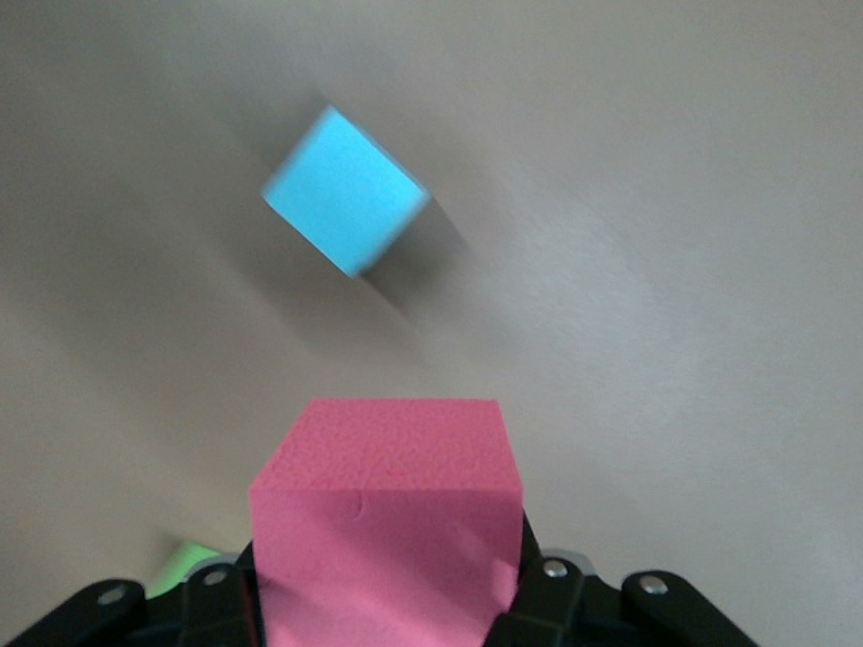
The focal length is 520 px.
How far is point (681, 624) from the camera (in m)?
0.093
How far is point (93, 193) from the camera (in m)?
0.332
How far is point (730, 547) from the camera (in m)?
0.360
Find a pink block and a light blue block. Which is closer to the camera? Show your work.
Pink block: at (384, 499), depth: about 10.4 cm
Light blue block: at (340, 189), depth: about 26.3 cm
Compare the depths: 10.4 < 26.3
Answer: pink block
